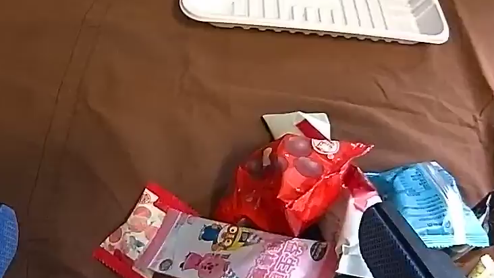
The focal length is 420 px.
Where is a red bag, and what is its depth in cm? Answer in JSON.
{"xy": [291, 181], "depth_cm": 22.1}
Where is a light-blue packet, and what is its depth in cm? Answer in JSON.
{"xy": [426, 201], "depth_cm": 25.1}
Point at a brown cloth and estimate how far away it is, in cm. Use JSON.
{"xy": [38, 86], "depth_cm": 36.2}
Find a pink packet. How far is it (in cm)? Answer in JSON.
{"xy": [241, 259], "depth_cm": 23.2}
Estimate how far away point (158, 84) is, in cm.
36.4
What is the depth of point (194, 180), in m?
0.313
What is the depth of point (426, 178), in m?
0.271
